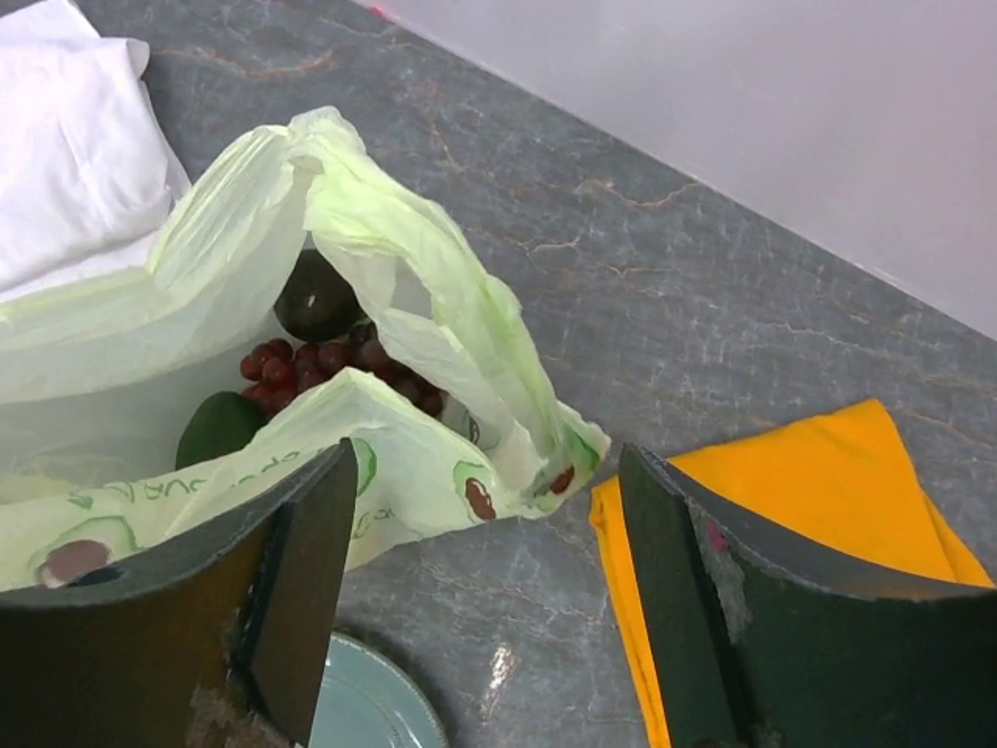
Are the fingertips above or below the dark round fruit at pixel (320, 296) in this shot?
below
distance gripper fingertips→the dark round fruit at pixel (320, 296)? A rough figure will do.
29 cm
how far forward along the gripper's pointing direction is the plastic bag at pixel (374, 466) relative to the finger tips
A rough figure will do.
9 cm
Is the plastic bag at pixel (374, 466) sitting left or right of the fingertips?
left
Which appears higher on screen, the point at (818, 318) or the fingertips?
the point at (818, 318)
